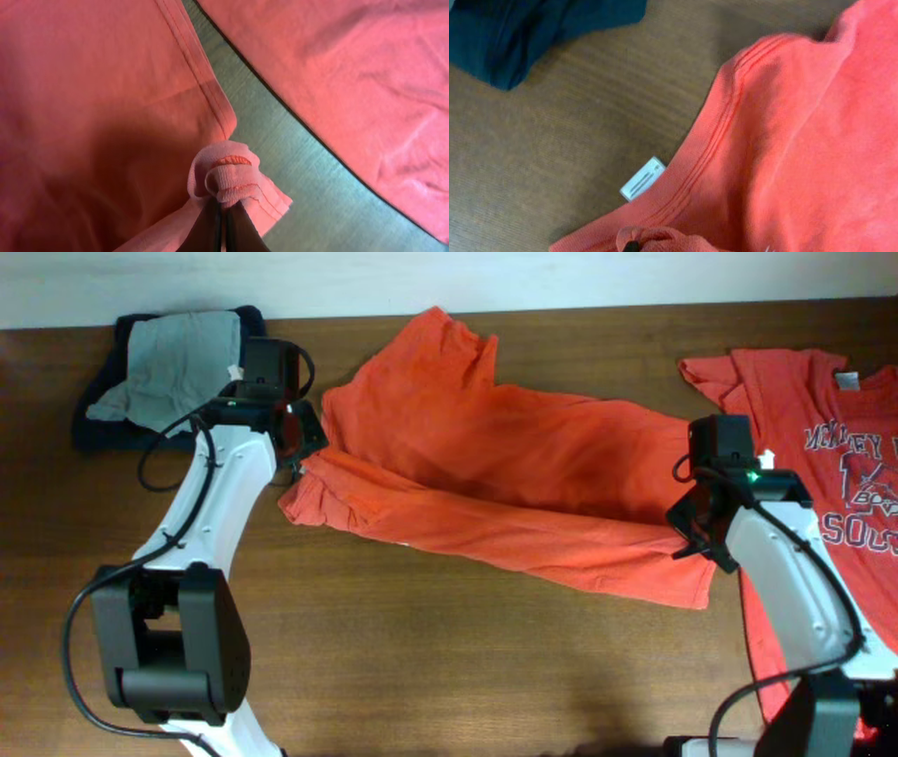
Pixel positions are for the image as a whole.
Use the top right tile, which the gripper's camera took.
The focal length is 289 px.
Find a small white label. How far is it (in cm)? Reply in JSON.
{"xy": [642, 178], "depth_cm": 20.5}
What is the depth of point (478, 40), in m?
0.165
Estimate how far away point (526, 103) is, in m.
0.201
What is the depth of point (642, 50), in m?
0.208
